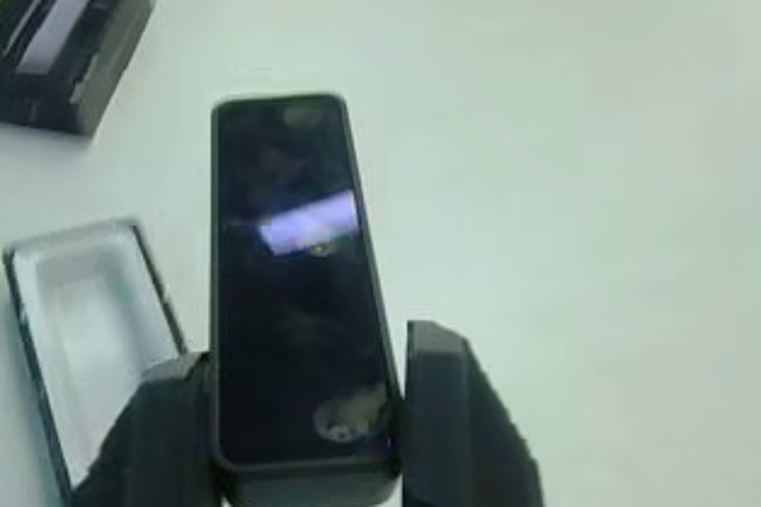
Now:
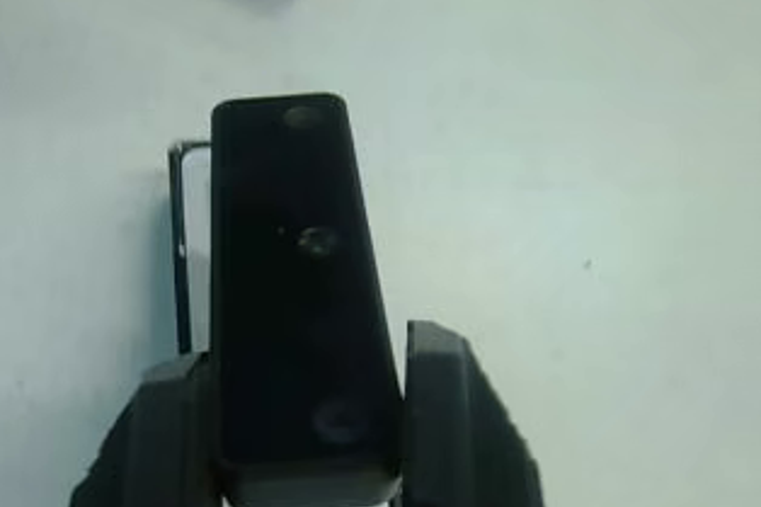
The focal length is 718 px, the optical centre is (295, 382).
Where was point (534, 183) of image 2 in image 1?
hidden
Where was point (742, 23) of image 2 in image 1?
[411, 98]
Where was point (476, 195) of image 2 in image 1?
hidden
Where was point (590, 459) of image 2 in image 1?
hidden
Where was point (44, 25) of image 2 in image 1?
out of view
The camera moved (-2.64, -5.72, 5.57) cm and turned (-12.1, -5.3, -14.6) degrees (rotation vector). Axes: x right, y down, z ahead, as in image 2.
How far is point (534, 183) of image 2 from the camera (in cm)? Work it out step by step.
In image 1: hidden, so can't triangulate
Depth ≈ 21.5 cm
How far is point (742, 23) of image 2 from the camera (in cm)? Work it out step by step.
In image 1: (411, 98)
Lens distortion: small
With the camera's turn undone = (411, 98) rotated by (12.1, 5.3, 14.6) degrees = (596, -50)
Parallax in x = 596 − 742 = -146 px
Pixels from centre = 596 − 295 = 301 px
Depth = (focal length × move right − pixels from centre × move ahead) / parallax = (718 × (-2.64) − 301 × 5.57) / (-146) = (-1895.52 − 1676.57) / (-146) = -3572.09 / (-146) = 24.5 cm
